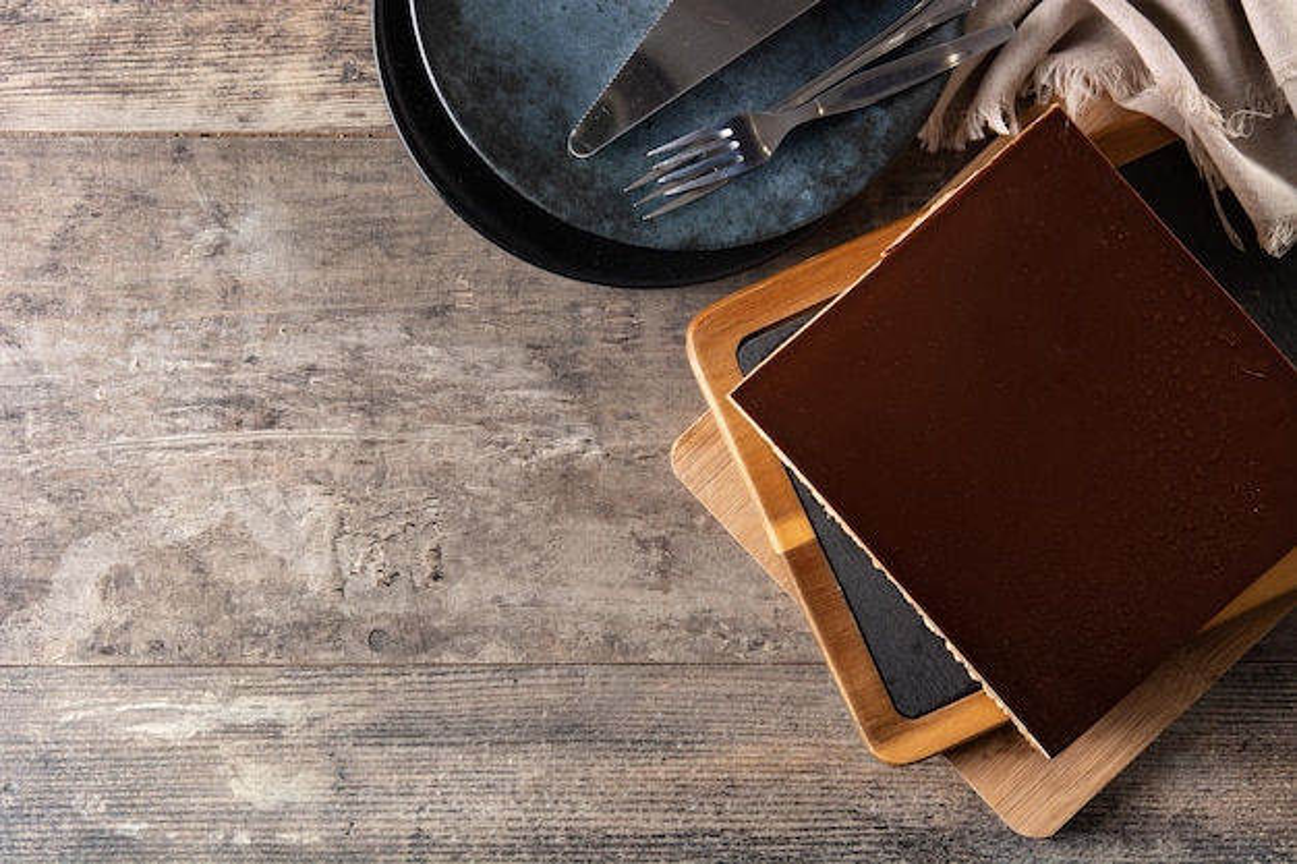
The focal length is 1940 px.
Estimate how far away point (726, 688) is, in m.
0.978
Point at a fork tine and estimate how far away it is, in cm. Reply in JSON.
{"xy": [686, 156], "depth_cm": 86.8}
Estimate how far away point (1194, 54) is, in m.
0.883
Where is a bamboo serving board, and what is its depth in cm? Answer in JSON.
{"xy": [788, 510], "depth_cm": 89.7}
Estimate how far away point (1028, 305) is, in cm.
81.9
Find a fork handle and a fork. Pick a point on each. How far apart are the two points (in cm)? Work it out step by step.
Fork handle: pixel (902, 73), depth ≈ 87.0 cm
Fork: pixel (767, 129), depth ≈ 86.8 cm
Difference in the image plane ≈ 6.6 cm
Depth difference = 87.0 - 86.8 = 0.2 cm
Distance = sqrt(difference in the image plane^2 + depth difference^2) = sqrt(6.6^2 + 0.2^2) = 6.6 cm
